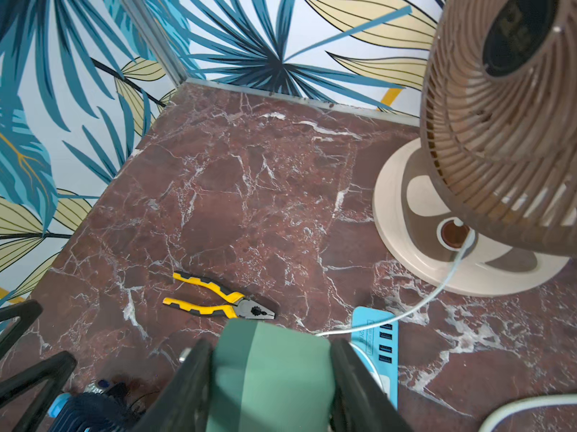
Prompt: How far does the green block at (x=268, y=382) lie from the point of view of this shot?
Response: 8.3 cm

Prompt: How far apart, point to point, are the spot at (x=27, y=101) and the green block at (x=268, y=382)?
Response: 58.9 cm

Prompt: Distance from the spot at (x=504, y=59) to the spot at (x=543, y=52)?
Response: 2.2 cm

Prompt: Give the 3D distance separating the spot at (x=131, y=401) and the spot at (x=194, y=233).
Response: 23.8 cm

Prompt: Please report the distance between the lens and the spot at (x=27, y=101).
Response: 38.5 cm

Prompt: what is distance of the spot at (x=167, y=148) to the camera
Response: 50.6 cm

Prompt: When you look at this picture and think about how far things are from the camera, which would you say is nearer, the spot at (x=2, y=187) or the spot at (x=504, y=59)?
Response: the spot at (x=504, y=59)

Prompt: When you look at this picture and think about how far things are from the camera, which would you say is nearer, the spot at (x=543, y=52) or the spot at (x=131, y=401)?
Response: the spot at (x=543, y=52)

